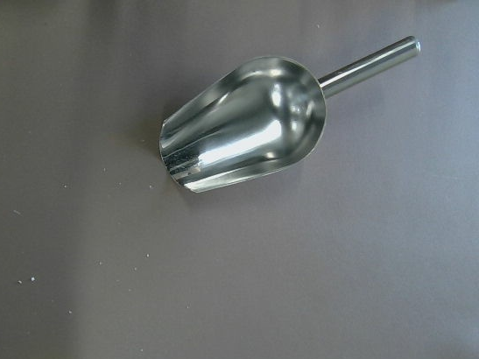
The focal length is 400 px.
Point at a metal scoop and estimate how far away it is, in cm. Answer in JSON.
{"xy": [257, 122], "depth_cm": 35.5}
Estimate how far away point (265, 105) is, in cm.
35.4
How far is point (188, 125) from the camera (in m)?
0.356
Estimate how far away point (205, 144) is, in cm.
35.7
